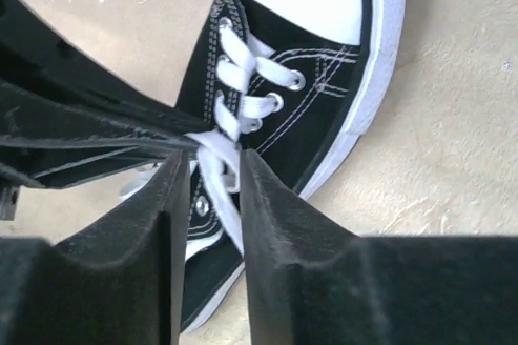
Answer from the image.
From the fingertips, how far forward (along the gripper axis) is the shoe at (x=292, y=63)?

0.056 m

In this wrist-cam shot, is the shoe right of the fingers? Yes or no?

yes

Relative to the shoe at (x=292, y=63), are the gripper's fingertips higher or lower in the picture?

lower

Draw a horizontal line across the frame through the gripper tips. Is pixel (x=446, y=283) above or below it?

below

